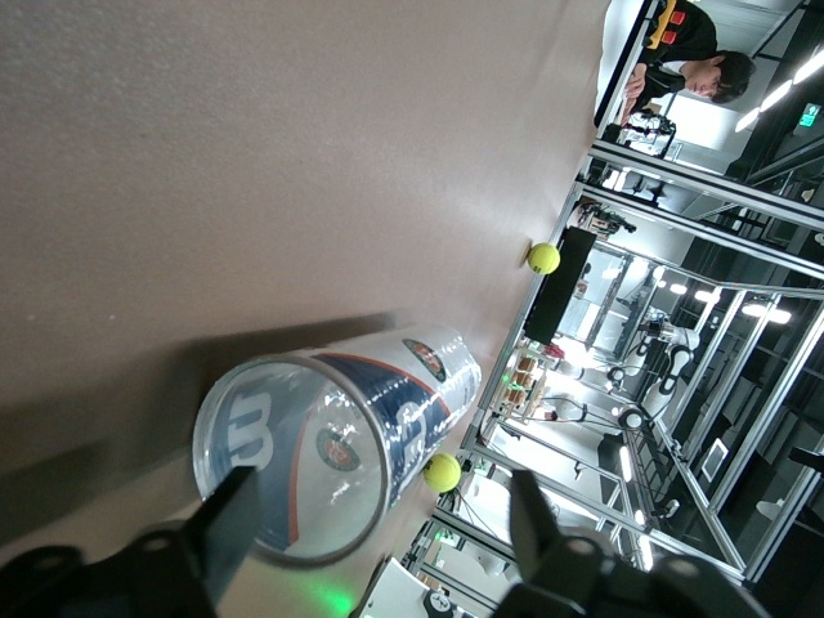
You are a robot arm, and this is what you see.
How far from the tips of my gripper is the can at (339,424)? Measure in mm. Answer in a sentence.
It's 42mm.
